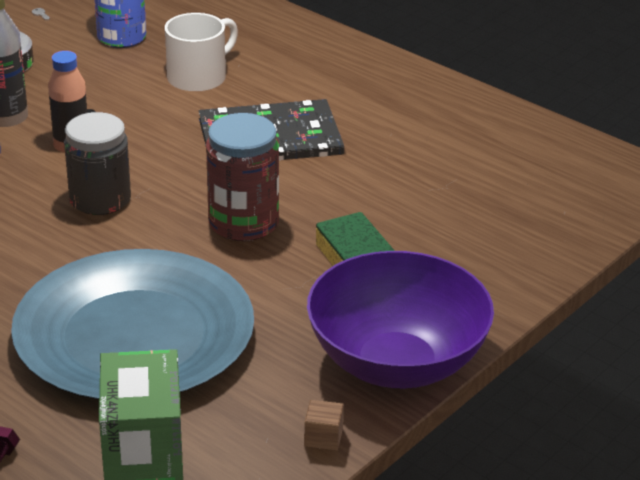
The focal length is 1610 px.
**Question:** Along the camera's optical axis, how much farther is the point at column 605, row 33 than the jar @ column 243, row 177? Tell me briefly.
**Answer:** About 2.18 m.

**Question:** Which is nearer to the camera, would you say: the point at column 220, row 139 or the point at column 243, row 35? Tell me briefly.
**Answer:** The point at column 220, row 139, I think.

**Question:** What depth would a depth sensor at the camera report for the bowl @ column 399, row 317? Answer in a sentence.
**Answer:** It's 1.78 m away.

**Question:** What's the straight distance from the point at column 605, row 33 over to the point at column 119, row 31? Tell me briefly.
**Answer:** Straight line: 2.04 m.

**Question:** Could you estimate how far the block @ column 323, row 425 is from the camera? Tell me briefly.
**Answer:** About 1.60 m.

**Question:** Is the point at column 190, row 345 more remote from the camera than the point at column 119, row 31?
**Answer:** No.

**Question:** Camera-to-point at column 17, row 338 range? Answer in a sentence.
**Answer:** It's about 1.72 m away.

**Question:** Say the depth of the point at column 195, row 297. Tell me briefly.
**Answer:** Estimated at 1.81 m.

